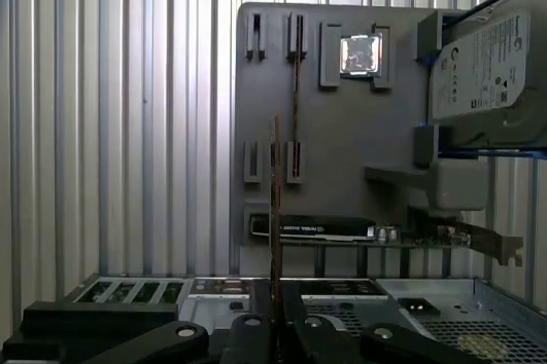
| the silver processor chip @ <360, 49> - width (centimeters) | 3 |
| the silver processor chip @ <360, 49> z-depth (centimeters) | 35 |
